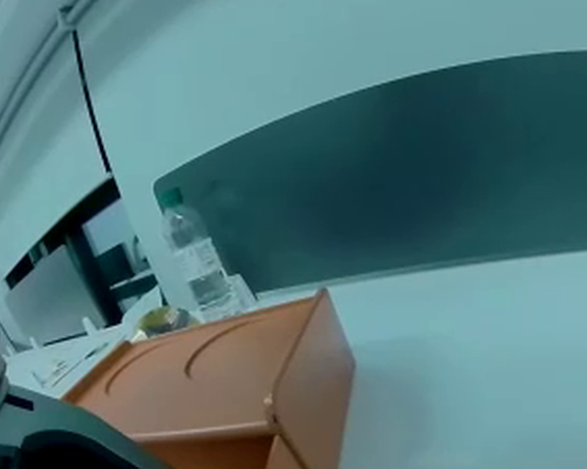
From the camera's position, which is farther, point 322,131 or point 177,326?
point 177,326

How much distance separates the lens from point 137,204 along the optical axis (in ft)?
3.48

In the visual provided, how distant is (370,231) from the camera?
17.29 inches

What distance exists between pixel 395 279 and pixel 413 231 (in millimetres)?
75

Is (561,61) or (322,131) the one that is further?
(322,131)

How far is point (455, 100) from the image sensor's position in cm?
34.3

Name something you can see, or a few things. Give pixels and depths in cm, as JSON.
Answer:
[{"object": "box", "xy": [227, 380], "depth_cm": 19.1}, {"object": "bottle", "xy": [187, 270], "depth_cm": 50.3}]

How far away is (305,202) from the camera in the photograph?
1.539 feet

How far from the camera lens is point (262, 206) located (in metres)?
0.51

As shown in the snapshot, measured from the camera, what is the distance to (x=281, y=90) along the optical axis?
0.73m

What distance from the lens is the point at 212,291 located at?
50.9 centimetres

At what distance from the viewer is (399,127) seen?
1.256 ft

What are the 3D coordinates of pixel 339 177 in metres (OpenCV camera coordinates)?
(0.059, -0.078, 0.436)

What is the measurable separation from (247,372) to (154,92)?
0.94 metres

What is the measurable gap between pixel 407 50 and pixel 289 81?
25.7cm

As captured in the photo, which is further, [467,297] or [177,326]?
[177,326]

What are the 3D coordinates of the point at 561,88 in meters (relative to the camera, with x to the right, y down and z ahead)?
(0.282, -0.192, 0.279)

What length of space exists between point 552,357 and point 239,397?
0.752 ft
